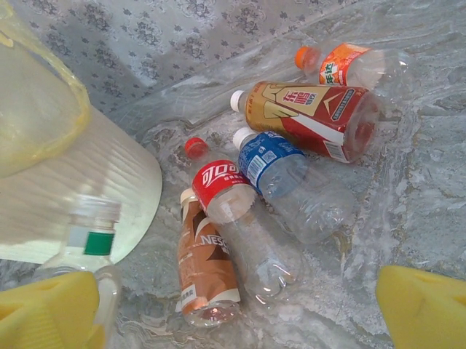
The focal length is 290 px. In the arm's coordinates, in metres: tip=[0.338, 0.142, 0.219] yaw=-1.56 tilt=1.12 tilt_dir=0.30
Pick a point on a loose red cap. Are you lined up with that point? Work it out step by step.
Loose red cap: at (194, 147)
Going straight down, the gripper lands at: (359, 330)
Offset right in the picture ≈ -0.149 m
Offset up in the picture ≈ 0.225 m
Picture right, in the arm's axes = (cos(yaw), sin(yaw)) = (cos(-1.56), sin(-1.56)) = (0.011, -1.000)
Picture up, in the arm's axes = (-sin(yaw), cos(yaw)) = (1.000, 0.011)
Move = offset right × picture right + offset up × picture up = -0.149 × (0.011, -1.000) + 0.225 × (1.000, 0.011) = (0.223, 0.151) m
New position = tip + move = (0.338, 0.142) + (0.223, 0.151) = (0.561, 0.293) m
Distance to move = √(0.223² + 0.151²) = 0.269 m
Lined up (within 0.02 m)? 0.269 ≥ 0.02, so no
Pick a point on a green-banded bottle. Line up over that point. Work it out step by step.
Green-banded bottle: at (86, 243)
Going straight down, the gripper lands at: (359, 330)
Offset right in the picture ≈ -0.169 m
Offset up in the picture ≈ 0.061 m
Picture right, in the arm's axes = (cos(yaw), sin(yaw)) = (cos(-1.56), sin(-1.56)) = (0.011, -1.000)
Picture up, in the arm's axes = (-sin(yaw), cos(yaw)) = (1.000, 0.011)
Move = offset right × picture right + offset up × picture up = -0.169 × (0.011, -1.000) + 0.061 × (1.000, 0.011) = (0.059, 0.170) m
New position = tip + move = (0.338, 0.142) + (0.059, 0.170) = (0.397, 0.312) m
Distance to move = √(0.059² + 0.170²) = 0.180 m
Lined up before the move (within 0.02 m)? 0.180 ≥ 0.02, so no
